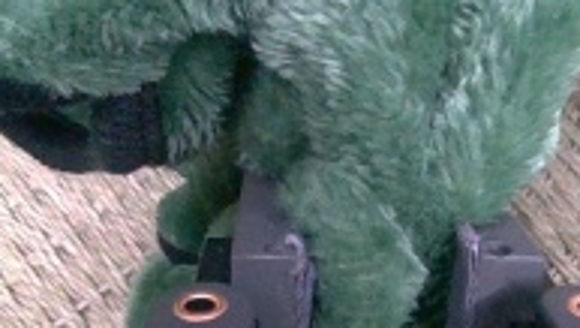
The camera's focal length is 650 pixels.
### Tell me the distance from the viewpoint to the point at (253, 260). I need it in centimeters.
8.1 cm.

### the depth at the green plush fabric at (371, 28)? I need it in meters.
0.083 m.

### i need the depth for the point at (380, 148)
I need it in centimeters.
8.6 cm.

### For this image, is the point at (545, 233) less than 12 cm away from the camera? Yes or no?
No.

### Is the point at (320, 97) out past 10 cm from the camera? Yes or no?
No.

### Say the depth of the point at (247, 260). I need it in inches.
3.2 in.

